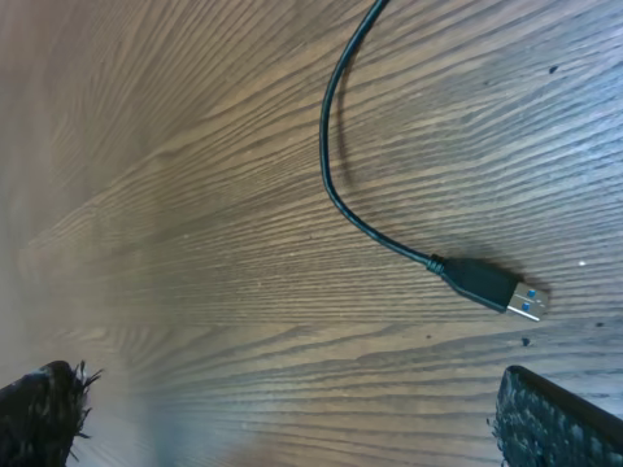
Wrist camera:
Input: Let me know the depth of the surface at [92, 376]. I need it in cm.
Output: 58.5cm
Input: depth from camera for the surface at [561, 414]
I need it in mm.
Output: 76mm
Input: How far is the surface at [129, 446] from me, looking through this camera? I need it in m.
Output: 0.522m
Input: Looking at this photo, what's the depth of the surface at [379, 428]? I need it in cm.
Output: 23.9cm
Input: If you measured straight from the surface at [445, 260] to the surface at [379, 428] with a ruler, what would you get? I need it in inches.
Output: 4.4in
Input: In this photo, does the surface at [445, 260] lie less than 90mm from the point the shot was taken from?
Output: No
